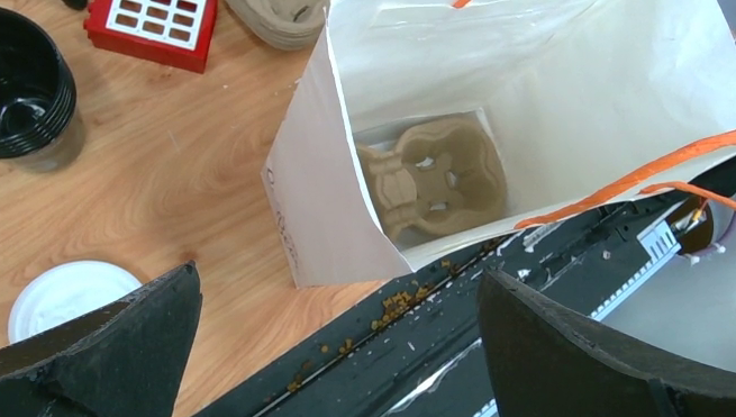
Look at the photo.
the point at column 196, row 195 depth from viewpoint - 422 mm
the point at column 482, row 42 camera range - 301 mm
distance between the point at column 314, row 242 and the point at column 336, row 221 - 71 mm
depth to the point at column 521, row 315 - 113 mm
